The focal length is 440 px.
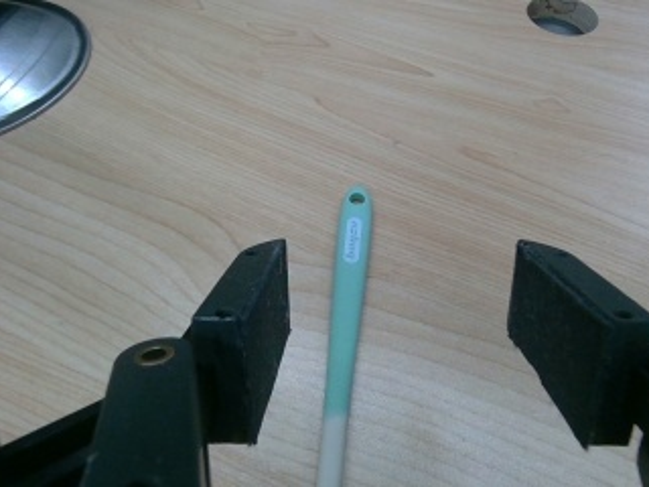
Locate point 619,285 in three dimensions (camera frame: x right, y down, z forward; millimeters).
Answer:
(134, 19, 188)

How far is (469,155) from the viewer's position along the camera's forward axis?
0.23m

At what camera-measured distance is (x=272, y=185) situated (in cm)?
22.9

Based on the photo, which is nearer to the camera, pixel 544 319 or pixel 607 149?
pixel 544 319

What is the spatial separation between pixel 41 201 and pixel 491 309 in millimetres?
224

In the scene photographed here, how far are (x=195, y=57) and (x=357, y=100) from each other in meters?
0.11

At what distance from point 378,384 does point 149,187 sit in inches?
5.95

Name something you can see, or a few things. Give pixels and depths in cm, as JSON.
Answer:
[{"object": "mint-green spatula", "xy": [343, 305], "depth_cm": 18.5}]

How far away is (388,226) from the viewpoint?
21.2cm

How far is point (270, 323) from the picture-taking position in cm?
8.8

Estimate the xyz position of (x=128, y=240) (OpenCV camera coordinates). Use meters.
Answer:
(-0.092, -0.001, 0.216)

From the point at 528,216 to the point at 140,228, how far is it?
189mm

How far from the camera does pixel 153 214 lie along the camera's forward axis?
0.22m

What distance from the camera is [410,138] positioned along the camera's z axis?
0.791 feet

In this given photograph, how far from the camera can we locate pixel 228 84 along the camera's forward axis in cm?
27.2

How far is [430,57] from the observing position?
0.909ft

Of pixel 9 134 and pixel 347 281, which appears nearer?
pixel 347 281

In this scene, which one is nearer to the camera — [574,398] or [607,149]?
[574,398]
